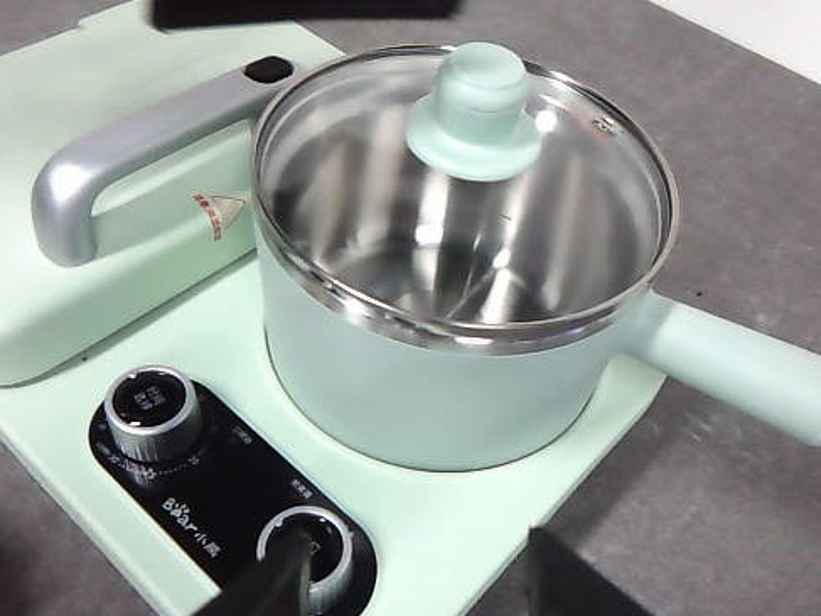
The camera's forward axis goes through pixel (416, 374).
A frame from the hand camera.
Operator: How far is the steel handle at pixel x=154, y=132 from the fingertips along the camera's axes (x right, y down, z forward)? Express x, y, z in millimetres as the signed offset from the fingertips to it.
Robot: (-105, -126, 181)
